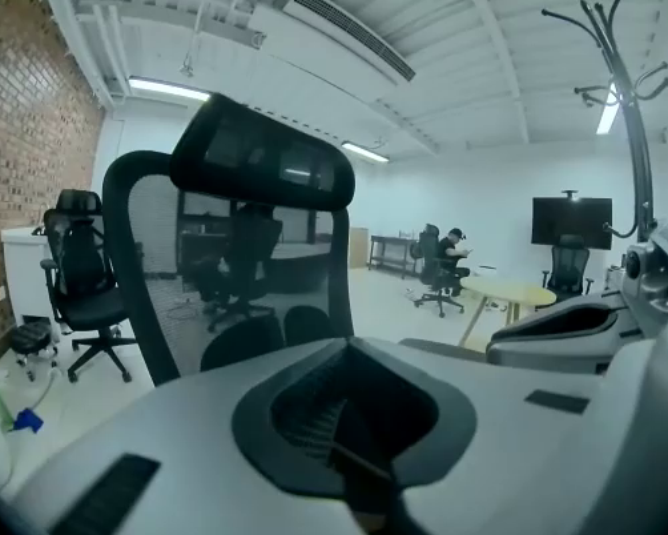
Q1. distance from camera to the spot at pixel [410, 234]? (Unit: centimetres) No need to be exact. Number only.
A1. 519

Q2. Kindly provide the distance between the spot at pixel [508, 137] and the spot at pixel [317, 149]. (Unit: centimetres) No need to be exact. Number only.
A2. 506

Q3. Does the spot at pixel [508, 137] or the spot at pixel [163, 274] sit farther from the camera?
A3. spot at pixel [508, 137]

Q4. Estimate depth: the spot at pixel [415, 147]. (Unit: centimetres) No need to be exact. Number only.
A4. 434

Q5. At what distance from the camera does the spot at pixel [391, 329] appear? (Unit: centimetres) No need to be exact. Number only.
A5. 251

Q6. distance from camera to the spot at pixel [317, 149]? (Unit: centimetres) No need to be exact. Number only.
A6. 41

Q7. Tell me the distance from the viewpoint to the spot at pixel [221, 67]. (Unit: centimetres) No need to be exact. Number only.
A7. 190

